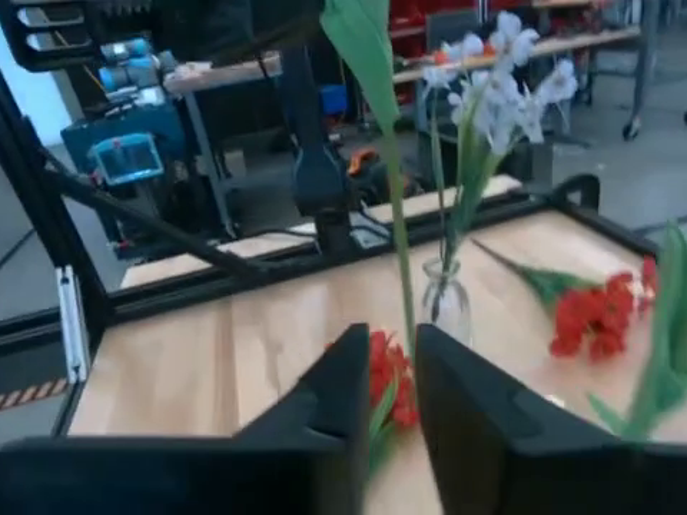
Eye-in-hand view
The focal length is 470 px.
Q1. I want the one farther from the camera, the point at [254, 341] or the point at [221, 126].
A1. The point at [221, 126]

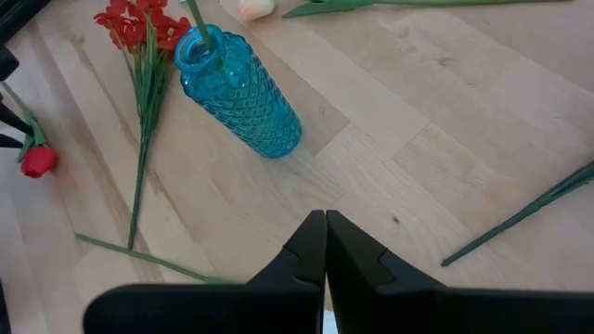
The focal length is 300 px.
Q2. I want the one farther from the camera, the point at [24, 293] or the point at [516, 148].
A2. The point at [24, 293]

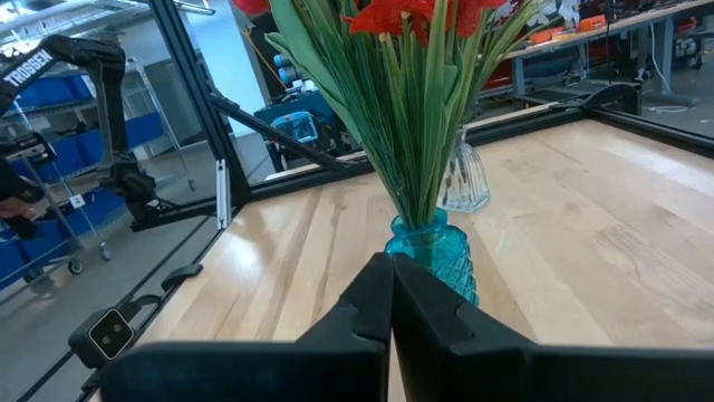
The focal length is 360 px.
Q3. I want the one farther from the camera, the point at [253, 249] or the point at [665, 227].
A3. The point at [253, 249]

